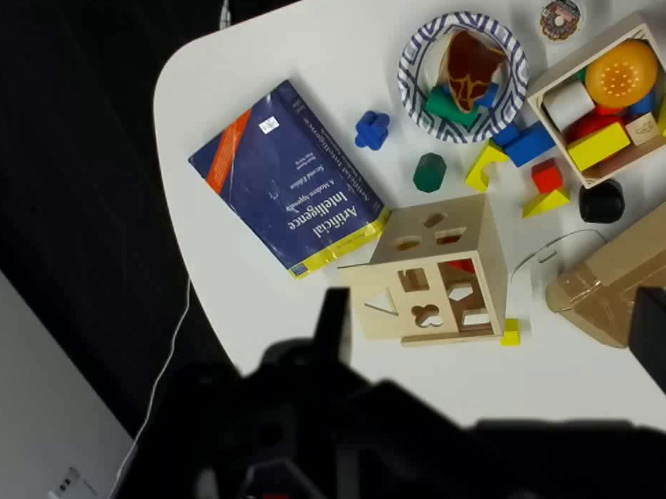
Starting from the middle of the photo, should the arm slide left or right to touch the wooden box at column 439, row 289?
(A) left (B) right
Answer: B
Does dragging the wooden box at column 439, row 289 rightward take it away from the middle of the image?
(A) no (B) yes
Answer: B
